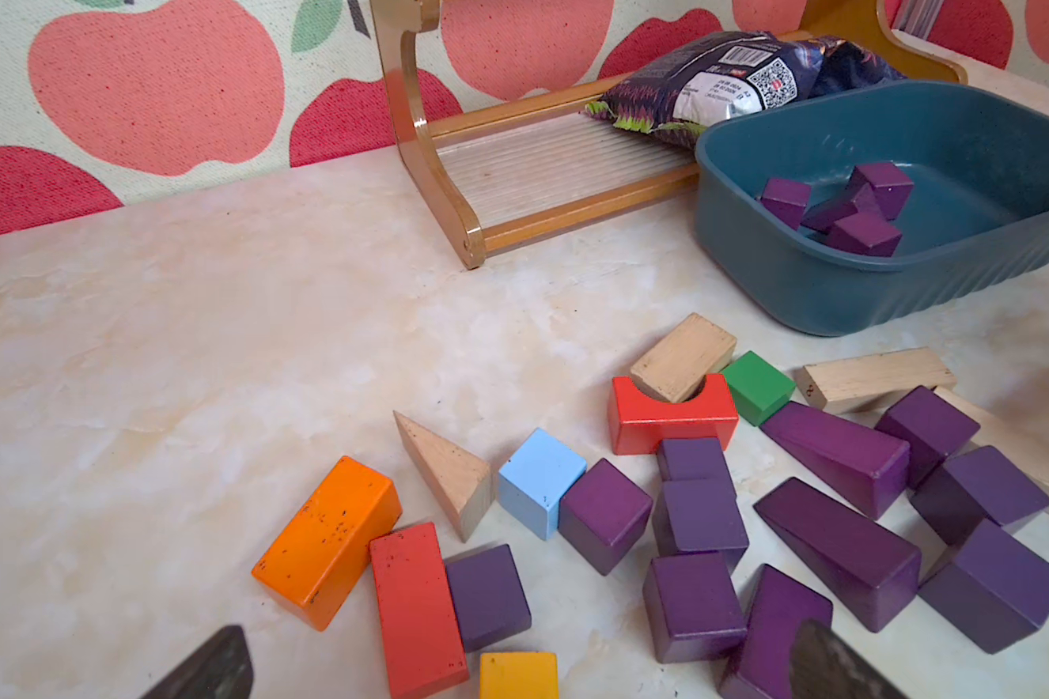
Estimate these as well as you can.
- A time-of-flight sensor at the camera times light round trips. Which gives the shorter round trip: the barcode at (741,57) or the purple brick at (863,561)?
- the purple brick
- Sorting detections by x descending, would the purple brick at (863,561) come after or before an object sitting exactly at the image centre?
- before
- If the photo is revealed on screen with a downward wipe, which of the purple brick at (863,561) or the barcode at (741,57) shows up first?
- the barcode
- If a printer prints this photo starting from its bottom edge, which of the barcode at (741,57) or the purple brick at (863,561) gets printed first?
- the purple brick
- If an ultrasonic sensor beside the lens pinged both, which echo would return last: the purple brick at (863,561) or the barcode at (741,57)?
- the barcode
